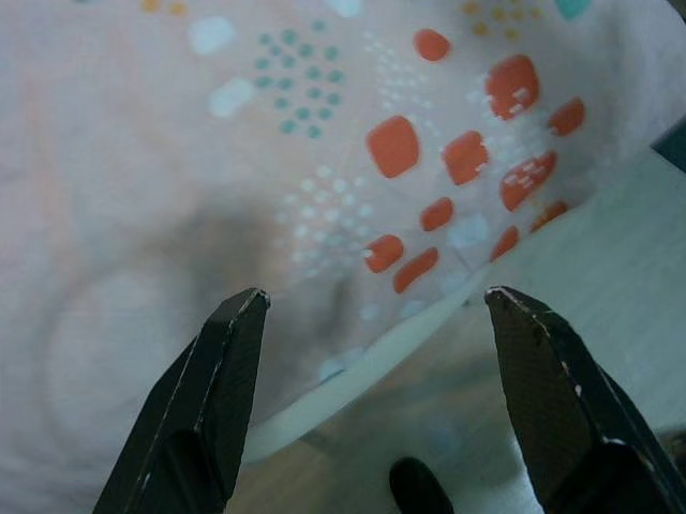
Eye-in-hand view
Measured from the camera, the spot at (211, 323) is 87mm away.
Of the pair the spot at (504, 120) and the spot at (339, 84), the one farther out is the spot at (504, 120).
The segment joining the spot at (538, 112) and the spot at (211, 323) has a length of 253mm.
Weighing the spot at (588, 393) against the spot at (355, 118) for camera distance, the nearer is the spot at (588, 393).
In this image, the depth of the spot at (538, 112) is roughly 268mm.
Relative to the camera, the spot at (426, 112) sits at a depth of 240mm.
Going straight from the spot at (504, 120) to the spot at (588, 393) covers 221mm.
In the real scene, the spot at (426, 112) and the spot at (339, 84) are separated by 51mm, point to point.
